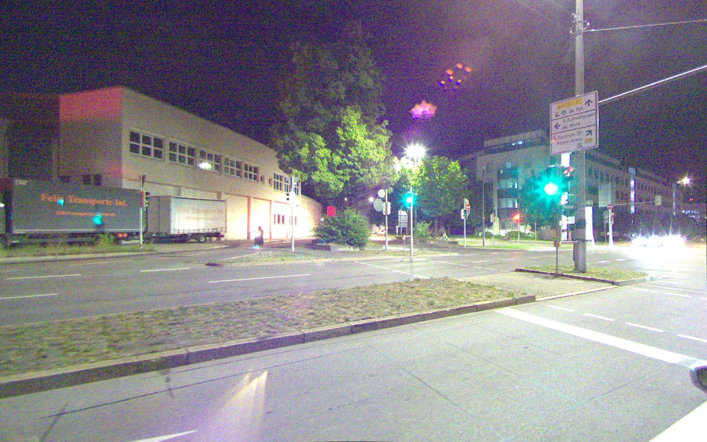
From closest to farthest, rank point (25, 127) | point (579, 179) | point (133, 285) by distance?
point (133, 285)
point (25, 127)
point (579, 179)

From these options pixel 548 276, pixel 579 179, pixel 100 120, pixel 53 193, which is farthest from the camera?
pixel 579 179

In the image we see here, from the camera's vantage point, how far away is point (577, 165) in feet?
244

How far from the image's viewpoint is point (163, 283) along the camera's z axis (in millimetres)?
8585

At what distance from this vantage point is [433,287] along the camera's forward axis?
773 cm

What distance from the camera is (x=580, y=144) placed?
12.0 m

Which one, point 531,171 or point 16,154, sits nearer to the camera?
point 16,154

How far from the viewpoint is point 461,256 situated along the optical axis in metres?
18.9

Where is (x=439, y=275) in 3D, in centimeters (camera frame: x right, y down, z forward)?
(226, 136, 986)

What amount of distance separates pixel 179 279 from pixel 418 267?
7.70 meters

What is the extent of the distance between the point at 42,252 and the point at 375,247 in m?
17.8

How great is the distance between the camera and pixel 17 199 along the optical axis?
19.4m

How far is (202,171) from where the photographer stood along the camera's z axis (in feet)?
117

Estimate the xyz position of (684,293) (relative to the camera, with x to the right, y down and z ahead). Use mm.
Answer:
(7779, 1586, 8582)

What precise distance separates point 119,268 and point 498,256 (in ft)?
55.9

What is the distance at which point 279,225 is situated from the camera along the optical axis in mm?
52117

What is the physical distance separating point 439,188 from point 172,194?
85.1ft

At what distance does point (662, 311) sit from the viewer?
6.67m

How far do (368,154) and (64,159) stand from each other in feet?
83.0

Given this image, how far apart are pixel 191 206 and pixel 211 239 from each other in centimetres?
373

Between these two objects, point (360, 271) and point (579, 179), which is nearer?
point (360, 271)

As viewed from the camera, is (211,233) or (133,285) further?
(211,233)

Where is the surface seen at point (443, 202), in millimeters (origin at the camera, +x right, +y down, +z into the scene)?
(9792, -2296, 40697)
